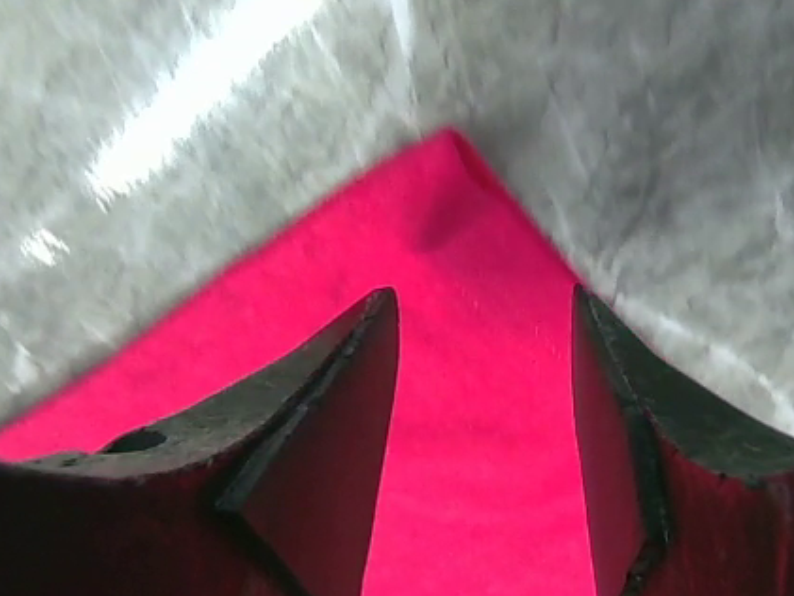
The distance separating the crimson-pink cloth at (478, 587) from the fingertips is 11.4 centimeters.
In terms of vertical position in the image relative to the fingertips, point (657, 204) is further up.
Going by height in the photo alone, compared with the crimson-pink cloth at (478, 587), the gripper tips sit higher.
